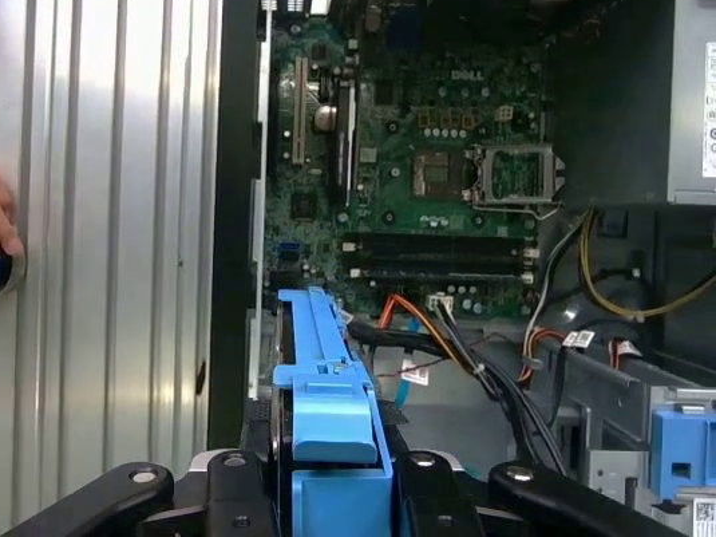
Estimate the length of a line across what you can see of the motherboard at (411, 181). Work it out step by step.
Real span ≈ 19.9 cm
Edge pixels: (407, 294), (416, 53)
Span in pixels = √((416 - 407)² + (294 - 53)²) = 241 px
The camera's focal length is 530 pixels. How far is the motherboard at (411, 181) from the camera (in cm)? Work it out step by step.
Distance = focal length · real span / span in pixels = 530 · 19.9 / 241 = 43.8 cm
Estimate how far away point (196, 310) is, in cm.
46.1
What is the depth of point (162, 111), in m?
0.46
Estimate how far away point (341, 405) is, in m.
0.12
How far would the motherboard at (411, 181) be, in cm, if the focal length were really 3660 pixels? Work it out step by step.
Distance = focal length · real span / span in pixels = 3660 · 19.9 / 241 = 302.2 cm
